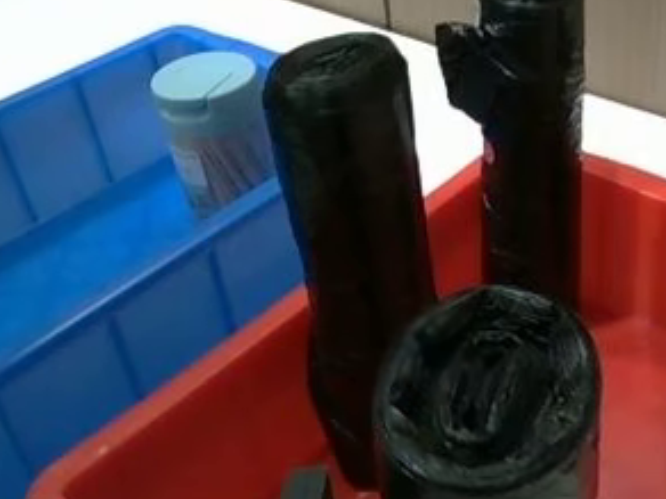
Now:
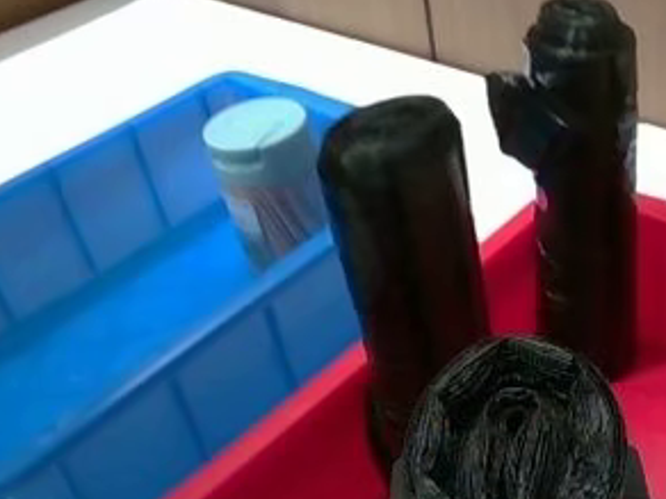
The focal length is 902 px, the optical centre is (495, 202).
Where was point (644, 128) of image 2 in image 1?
[593, 99]
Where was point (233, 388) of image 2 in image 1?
[174, 334]
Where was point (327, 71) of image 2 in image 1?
[280, 32]
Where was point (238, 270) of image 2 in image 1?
[182, 220]
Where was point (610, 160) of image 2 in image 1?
[556, 114]
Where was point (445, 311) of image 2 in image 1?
[387, 249]
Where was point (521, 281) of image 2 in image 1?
[466, 236]
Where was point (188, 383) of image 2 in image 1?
[126, 325]
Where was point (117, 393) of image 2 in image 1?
[54, 330]
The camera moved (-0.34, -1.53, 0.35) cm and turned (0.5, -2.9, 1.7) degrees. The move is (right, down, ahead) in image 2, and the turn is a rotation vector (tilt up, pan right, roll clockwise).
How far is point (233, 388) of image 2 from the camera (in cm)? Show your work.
Same point in image 1: (174, 334)
Lens distortion: small
With the camera's turn undone = (174, 334) rotated by (-0.5, 2.9, -1.7) degrees = (228, 348)
Disparity in y = 348 - 388 = -40 px
Pixels from centre = 348 - 202 = 146 px
Depth = (focal length * move down - pixels from centre * move ahead) / disparity = (902 * (-1.53) - 146 * 0.35) / (-40) = (-1380.06 - 51.1) / (-40) = -1431.16 / (-40) = 35.8 cm
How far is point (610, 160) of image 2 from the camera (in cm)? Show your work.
Same point in image 1: (556, 114)
Lens distortion: small
With the camera's turn undone = (556, 114) rotated by (-0.5, 2.9, -1.7) degrees = (599, 119)
Disparity in y = 119 - 160 = -41 px
Pixels from centre = 119 - 202 = -83 px
Depth = (focal length * move down - pixels from centre * move ahead) / disparity = (902 * (-1.53) - (-83) * 0.35) / (-41) = (-1380.06 - (-29.05)) / (-41) = -1351.01 / (-41) = 33.0 cm
